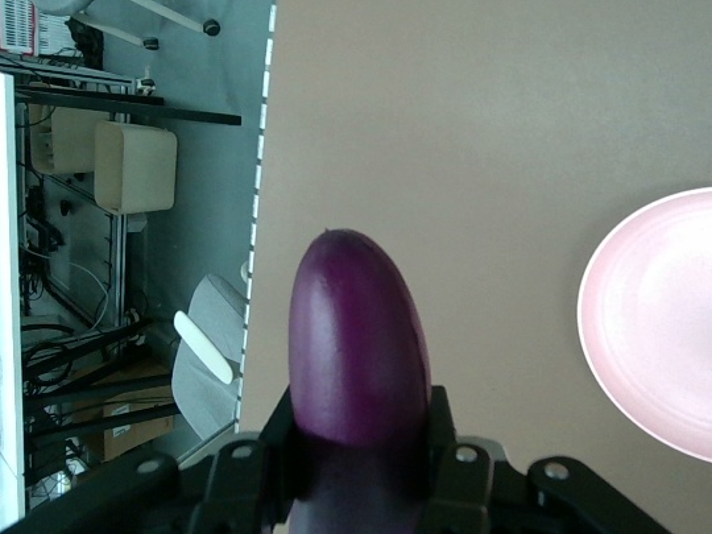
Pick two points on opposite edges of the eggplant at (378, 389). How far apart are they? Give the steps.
Real size ≈ 3.6 cm
Edge pixels: (290, 389), (430, 389)
Size in the image = 430 - 290 = 140 px
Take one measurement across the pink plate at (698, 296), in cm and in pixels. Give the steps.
Real size ≈ 19.4 cm
Edge pixels: (696, 190), (696, 456)
Size in the image = 456 - 190 = 266 px
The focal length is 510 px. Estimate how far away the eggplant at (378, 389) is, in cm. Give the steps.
Distance from the camera = focal length * real size / size in the image = 510 * 3.6 / 140 = 13.1 cm
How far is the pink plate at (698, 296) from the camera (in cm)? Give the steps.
Distance from the camera = focal length * real size / size in the image = 510 * 19.4 / 266 = 37.2 cm
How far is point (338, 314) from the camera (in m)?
0.122
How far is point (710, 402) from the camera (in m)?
0.375
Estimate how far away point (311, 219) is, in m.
0.622
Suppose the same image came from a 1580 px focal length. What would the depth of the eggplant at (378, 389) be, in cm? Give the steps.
Distance from the camera = focal length * real size / size in the image = 1580 * 3.6 / 140 = 40.6 cm
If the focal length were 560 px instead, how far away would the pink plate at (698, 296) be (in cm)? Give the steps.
Distance from the camera = focal length * real size / size in the image = 560 * 19.4 / 266 = 40.8 cm
